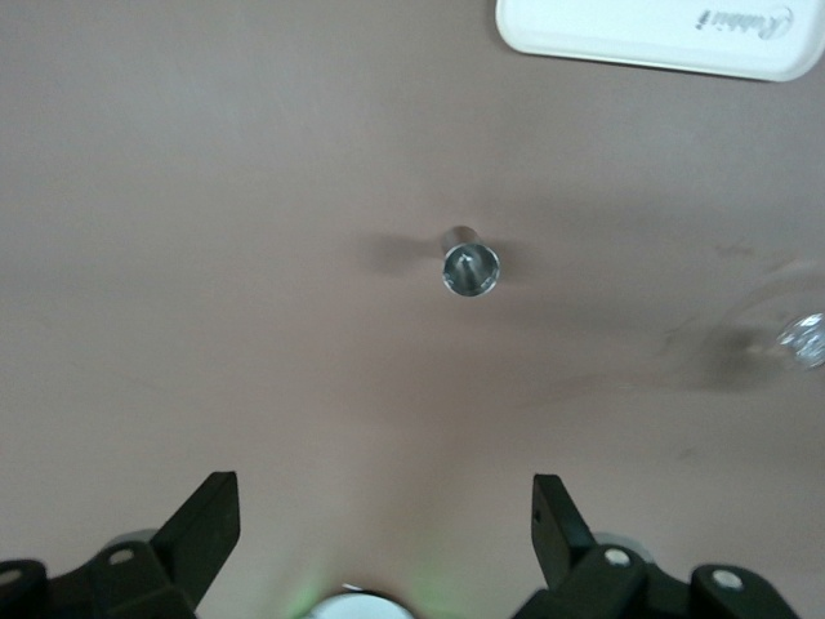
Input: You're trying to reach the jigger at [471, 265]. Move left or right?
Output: right
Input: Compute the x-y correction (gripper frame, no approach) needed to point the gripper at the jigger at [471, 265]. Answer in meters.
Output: 0.056 m right, 0.081 m up
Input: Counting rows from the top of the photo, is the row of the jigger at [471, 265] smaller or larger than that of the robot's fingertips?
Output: smaller
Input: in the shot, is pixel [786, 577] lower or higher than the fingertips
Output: lower
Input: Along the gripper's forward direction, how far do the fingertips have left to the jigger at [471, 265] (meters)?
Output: 0.267 m
